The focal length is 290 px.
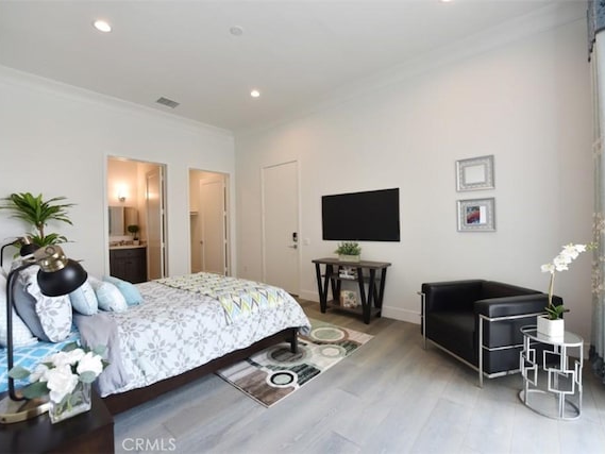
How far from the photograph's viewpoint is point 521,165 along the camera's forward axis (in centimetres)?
290

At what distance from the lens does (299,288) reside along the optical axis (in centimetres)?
491

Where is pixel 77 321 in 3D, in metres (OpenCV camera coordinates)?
(-1.42, 0.60, 1.85)

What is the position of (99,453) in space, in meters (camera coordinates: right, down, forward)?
(-0.71, 0.79, 1.03)

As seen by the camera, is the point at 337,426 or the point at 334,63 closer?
the point at 337,426

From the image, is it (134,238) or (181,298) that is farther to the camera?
(134,238)

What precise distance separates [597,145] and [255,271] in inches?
191

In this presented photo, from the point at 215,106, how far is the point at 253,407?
4.18m

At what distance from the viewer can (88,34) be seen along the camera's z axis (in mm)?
2814

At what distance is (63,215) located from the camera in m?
3.79

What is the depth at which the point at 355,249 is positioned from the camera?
3921 mm

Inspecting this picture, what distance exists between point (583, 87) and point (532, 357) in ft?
7.75

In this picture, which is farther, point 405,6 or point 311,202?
point 311,202

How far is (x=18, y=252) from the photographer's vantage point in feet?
11.2

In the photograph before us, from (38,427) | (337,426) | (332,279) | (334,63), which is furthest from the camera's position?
(332,279)

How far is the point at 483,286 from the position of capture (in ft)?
9.51

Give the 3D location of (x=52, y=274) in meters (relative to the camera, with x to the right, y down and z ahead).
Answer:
(-0.91, 0.17, 1.07)

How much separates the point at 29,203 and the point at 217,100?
2673 millimetres

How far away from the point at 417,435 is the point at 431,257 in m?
2.14

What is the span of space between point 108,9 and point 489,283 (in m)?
4.24

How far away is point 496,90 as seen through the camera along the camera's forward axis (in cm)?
303

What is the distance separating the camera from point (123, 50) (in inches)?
121

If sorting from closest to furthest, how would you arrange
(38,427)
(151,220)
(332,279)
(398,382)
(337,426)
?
(38,427)
(337,426)
(398,382)
(332,279)
(151,220)
